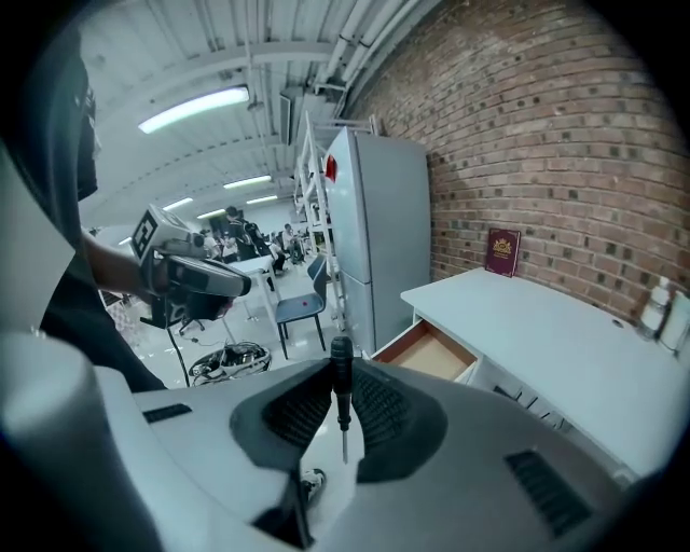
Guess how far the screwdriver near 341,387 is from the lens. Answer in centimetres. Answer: Roughly 10 centimeters.
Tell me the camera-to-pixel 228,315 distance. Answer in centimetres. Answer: It's roughly 204 centimeters from the lens.
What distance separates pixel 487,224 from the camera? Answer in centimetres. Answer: Its depth is about 67 centimeters.
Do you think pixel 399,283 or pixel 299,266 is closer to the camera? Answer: pixel 399,283
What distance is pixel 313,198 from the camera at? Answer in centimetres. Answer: I'd say 185 centimeters.
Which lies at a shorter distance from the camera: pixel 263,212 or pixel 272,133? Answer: Should be pixel 272,133.
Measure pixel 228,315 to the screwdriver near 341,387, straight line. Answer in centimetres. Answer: roughly 261 centimeters
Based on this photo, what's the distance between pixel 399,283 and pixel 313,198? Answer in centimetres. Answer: 149 centimeters or so.
